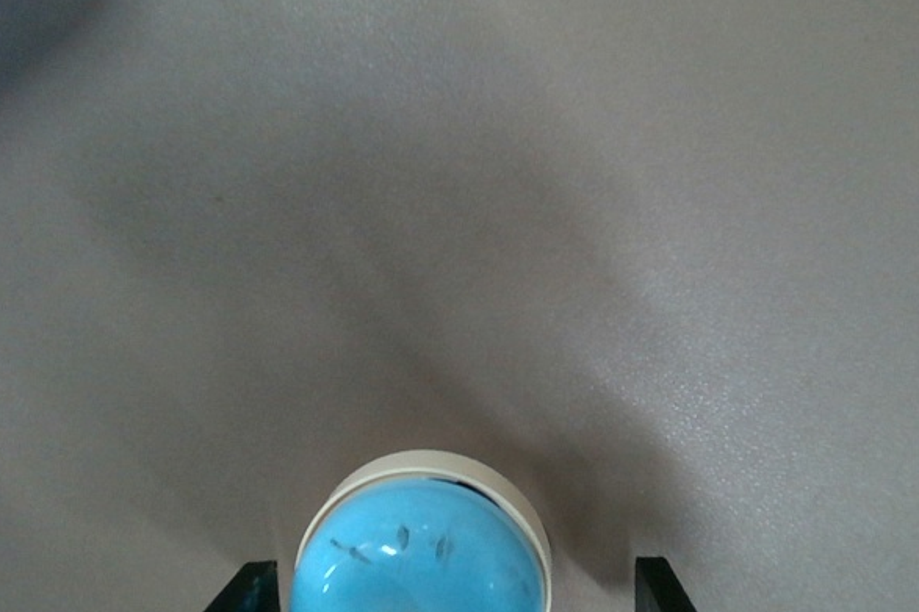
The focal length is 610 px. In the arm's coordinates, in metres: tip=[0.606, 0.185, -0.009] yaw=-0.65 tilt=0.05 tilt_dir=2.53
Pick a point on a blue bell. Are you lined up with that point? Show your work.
Blue bell: at (423, 590)
Where the gripper would land: (456, 570)
Offset right in the picture ~ -0.001 m
Offset up in the picture ~ 0.015 m (measured parallel to the ground, though from here the point appears below the landing spot)
Picture right, in the arm's axes = (cos(yaw), sin(yaw)) = (cos(-0.65), sin(-0.65)) = (0.796, -0.605)
Picture up, in the arm's axes = (-sin(yaw), cos(yaw)) = (0.605, 0.796)
Move = offset right * picture right + offset up * picture up = -0.001 * (0.796, -0.605) + 0.015 * (0.605, 0.796) = (0.008, 0.013) m
Target = tip + move = (0.606, 0.185) + (0.008, 0.013) = (0.614, 0.198) m
Length of the move = sqrt(0.008**2 + 0.013**2) = 0.015 m
Lined up (within 0.02 m)? 0.015 < 0.02, so yes
